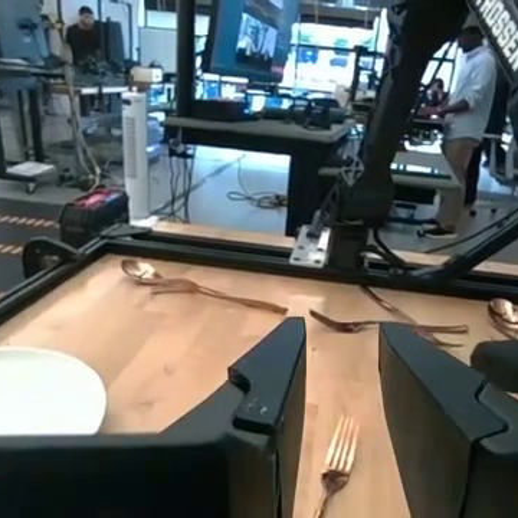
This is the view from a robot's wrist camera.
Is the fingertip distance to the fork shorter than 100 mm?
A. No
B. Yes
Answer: A
